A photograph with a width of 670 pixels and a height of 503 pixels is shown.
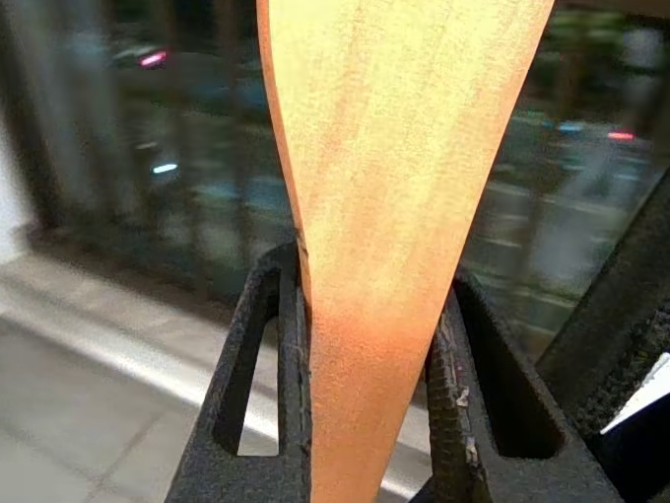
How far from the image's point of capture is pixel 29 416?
1522 millimetres

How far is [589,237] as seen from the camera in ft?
3.027

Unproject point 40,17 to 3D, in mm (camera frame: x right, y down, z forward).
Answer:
(-549, -437, 1186)

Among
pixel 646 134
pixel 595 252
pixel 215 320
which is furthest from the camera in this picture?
pixel 215 320

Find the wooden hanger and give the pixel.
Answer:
(395, 174)

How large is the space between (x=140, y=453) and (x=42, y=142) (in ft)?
2.458

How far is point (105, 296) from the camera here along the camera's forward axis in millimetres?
1475

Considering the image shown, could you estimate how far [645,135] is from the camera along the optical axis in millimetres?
807

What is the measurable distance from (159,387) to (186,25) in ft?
2.886

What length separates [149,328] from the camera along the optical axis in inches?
55.18

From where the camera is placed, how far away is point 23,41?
1.245 meters

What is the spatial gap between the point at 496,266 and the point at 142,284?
82.3 centimetres

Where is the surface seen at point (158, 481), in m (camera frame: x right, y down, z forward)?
(-0.396, 0.516, 1.391)

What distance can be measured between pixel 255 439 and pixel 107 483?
1.136 ft

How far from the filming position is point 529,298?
1034mm

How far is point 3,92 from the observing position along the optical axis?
1356 mm

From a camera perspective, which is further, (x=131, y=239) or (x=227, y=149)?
(x=131, y=239)
